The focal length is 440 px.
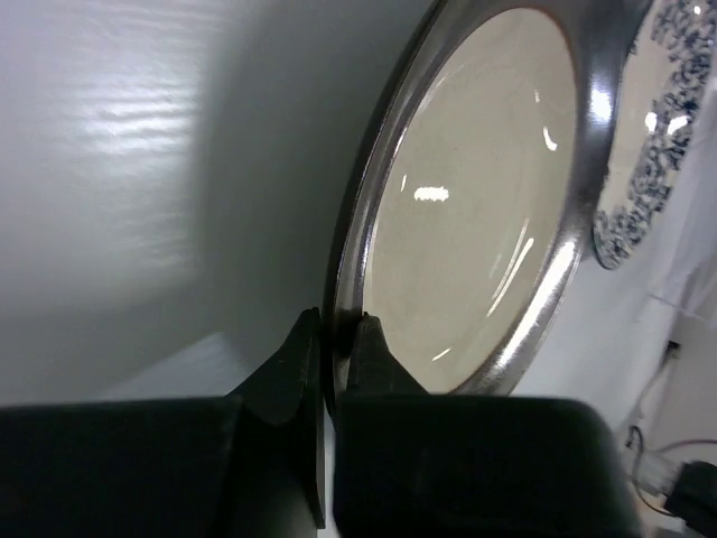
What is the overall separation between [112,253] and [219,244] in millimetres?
28

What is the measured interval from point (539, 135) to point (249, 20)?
0.514ft

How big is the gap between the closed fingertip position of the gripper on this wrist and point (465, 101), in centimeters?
10.1

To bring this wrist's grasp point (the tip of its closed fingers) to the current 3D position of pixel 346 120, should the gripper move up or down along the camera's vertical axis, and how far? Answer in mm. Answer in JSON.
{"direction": "up", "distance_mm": 69}

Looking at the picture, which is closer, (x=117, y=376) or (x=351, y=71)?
(x=117, y=376)

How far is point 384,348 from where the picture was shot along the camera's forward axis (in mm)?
109

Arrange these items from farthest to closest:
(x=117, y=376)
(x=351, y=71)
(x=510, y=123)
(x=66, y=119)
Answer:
(x=510, y=123)
(x=351, y=71)
(x=117, y=376)
(x=66, y=119)

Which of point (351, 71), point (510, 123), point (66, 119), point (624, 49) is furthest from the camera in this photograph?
point (624, 49)

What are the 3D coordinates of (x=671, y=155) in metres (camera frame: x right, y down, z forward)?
(0.281, -0.104, 0.395)

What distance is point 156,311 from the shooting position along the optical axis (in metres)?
0.12

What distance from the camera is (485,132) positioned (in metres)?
0.19

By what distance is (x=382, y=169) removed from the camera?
4.46 inches

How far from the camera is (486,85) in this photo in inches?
6.99

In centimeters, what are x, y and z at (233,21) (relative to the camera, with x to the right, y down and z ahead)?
(-3.3, -6.4, 11.3)

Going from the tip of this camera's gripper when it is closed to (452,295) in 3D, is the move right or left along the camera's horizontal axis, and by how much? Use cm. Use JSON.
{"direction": "right", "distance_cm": 5.1}

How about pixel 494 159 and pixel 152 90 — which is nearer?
pixel 152 90

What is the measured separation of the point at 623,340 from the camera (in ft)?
1.84

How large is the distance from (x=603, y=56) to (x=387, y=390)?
22.2 centimetres

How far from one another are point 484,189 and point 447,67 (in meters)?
0.07

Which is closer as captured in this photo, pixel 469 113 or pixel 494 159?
pixel 469 113

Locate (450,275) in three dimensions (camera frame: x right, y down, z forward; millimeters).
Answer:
(42, 3, 211)

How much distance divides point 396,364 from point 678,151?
1.407 ft

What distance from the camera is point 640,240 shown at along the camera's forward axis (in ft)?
1.27

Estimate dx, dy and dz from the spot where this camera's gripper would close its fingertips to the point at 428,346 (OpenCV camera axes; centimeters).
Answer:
(3.8, 1.9, 6.3)

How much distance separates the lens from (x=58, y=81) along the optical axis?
0.09 m

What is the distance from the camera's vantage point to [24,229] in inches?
3.75

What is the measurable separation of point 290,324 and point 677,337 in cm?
102.6
